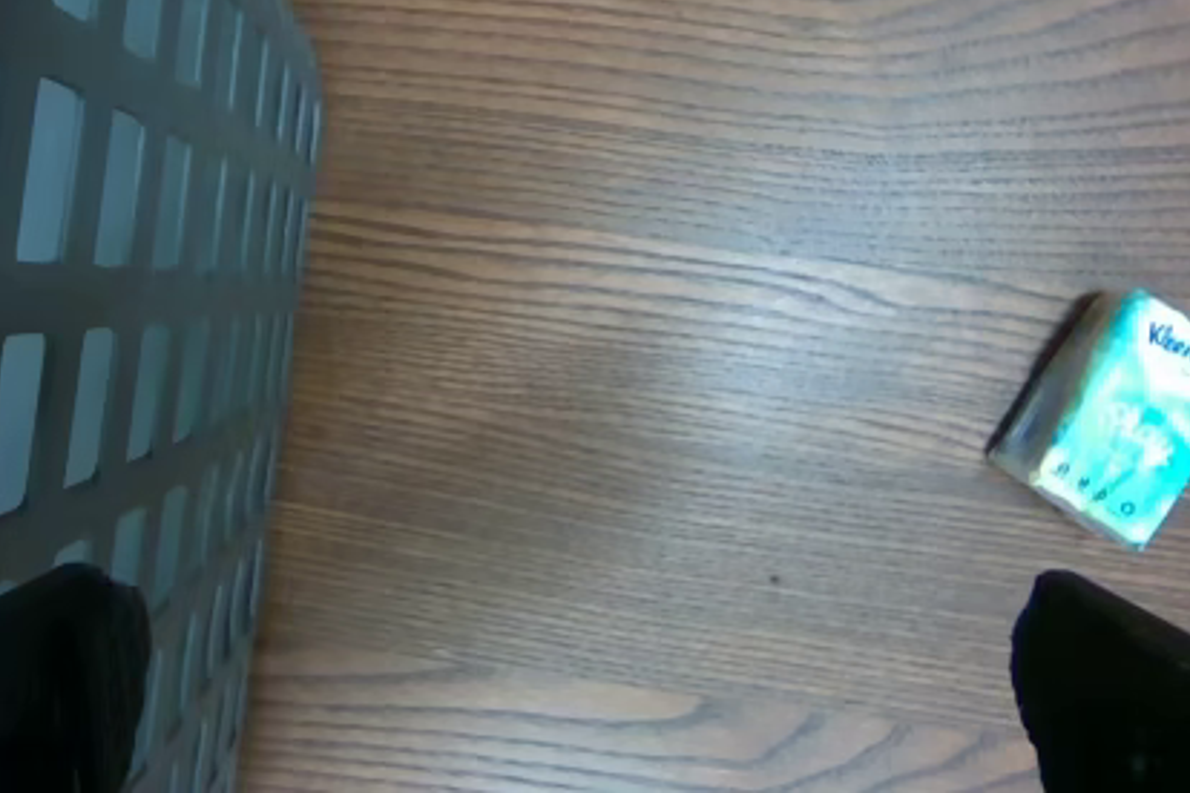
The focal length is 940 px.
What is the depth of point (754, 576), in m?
0.34
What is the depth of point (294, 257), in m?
0.31
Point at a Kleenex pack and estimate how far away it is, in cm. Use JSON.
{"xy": [1133, 400], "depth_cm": 30.6}
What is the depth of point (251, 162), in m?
0.24
